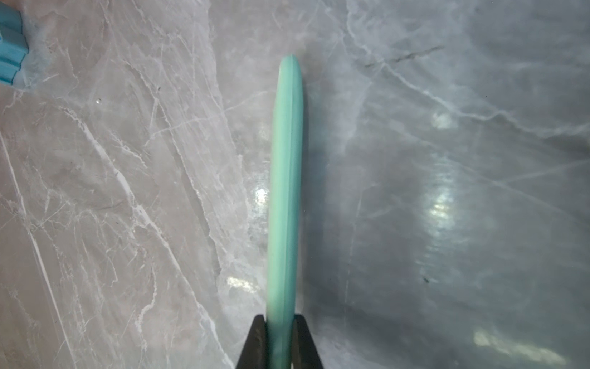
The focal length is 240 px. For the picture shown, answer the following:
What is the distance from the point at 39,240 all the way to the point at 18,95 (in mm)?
142

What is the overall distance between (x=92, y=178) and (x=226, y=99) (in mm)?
130

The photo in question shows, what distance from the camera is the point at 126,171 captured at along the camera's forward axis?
158 mm

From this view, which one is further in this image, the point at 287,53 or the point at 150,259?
the point at 150,259

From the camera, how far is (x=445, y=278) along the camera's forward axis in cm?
9.0

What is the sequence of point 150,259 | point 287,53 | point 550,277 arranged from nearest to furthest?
point 550,277 < point 287,53 < point 150,259

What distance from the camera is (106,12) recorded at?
175 mm

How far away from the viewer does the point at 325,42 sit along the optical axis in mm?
111

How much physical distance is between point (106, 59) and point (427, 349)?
0.823 feet

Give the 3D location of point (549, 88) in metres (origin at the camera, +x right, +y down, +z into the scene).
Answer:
(0.080, -0.028, 0.083)

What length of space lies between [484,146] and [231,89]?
4.46 inches

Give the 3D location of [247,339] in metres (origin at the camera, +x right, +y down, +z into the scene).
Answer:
(-0.016, 0.048, 0.077)

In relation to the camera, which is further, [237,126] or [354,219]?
[237,126]

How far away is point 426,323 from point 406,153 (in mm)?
60

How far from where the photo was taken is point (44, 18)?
21.2 cm

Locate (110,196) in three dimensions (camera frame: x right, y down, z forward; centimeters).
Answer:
(-13.2, 0.8, 16.4)

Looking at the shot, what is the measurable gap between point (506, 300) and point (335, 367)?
2.63 inches

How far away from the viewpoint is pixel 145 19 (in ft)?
0.519

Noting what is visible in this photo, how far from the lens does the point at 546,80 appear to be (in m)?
0.083

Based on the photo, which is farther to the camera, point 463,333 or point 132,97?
point 132,97

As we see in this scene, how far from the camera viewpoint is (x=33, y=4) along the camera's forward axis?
221 millimetres

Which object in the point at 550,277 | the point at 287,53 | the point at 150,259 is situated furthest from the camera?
the point at 150,259

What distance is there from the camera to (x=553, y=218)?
8.1 centimetres
